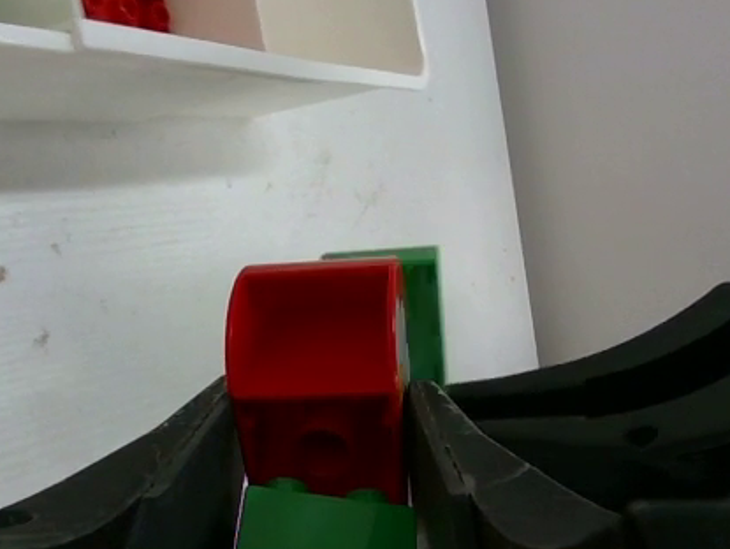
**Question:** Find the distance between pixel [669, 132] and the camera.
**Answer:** Approx. 27 in

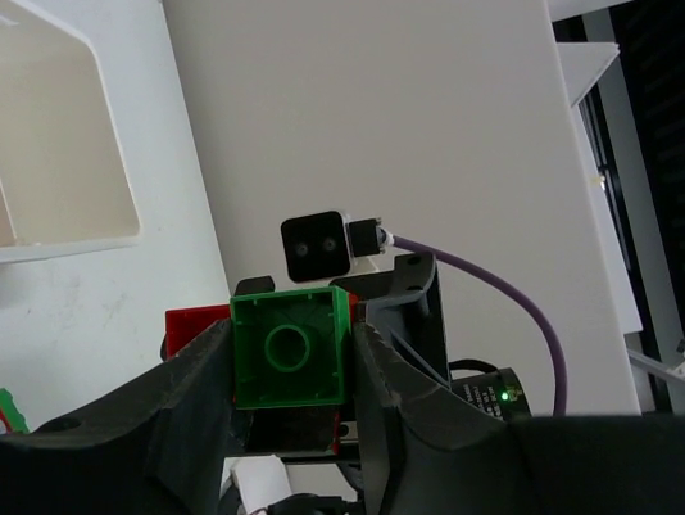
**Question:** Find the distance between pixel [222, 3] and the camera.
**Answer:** Approx. 31 in

